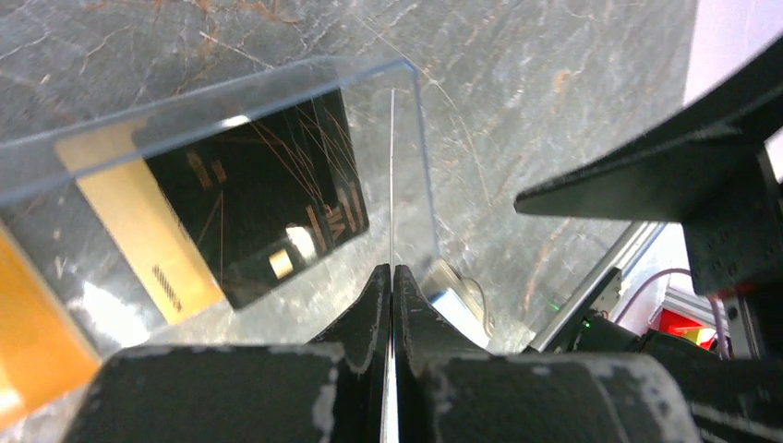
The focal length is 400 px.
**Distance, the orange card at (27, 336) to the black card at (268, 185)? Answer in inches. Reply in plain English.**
A string stretched from the orange card at (27, 336) to the black card at (268, 185) would measure 4 in.

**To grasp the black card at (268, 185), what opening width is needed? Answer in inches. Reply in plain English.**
To fit around the black card at (268, 185), the fingers should spread 3 in.

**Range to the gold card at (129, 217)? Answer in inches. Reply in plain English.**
The gold card at (129, 217) has a depth from the camera of 6 in.

